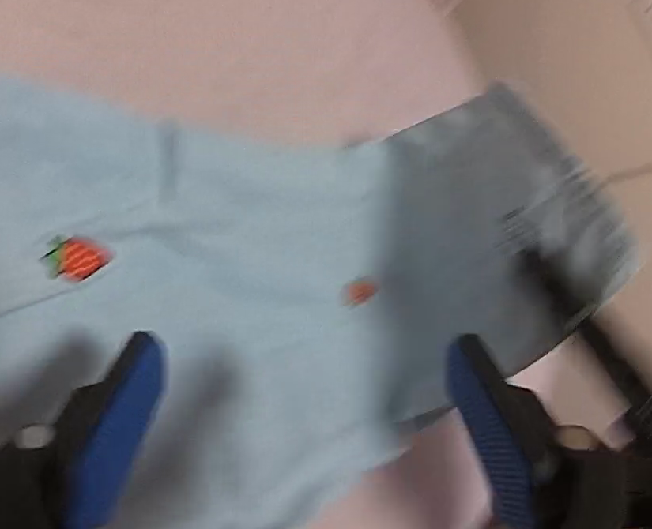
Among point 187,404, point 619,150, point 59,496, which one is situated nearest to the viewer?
point 59,496

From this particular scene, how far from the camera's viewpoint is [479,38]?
3.224ft

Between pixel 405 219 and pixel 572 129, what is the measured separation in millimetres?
918

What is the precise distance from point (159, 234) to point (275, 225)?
5.7 cm

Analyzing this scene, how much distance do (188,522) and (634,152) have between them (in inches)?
44.48

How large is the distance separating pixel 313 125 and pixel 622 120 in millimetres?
968

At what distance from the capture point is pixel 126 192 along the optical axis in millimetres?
144

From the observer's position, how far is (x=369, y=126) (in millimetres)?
313

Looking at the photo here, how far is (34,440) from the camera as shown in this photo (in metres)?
0.07

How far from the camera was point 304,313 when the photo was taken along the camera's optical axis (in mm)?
199

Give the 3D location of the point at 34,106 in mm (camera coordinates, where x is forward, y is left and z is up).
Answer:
(121, 88, 46)

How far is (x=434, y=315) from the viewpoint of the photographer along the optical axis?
0.751 feet

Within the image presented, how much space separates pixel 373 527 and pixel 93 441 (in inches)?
6.94

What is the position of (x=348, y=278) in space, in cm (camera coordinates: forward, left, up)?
(22.9, -1.1, -0.7)

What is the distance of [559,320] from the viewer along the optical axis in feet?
0.66

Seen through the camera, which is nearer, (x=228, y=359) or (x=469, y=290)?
(x=228, y=359)

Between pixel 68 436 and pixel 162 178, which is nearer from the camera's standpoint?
pixel 68 436

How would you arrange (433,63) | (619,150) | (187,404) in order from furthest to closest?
1. (619,150)
2. (433,63)
3. (187,404)

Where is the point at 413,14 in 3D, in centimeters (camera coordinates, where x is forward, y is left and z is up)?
(53.2, -11.1, 30.5)

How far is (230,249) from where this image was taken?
0.572 ft

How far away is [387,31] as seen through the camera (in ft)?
1.38

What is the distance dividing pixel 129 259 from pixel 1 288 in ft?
0.14

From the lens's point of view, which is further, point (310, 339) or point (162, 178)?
point (310, 339)
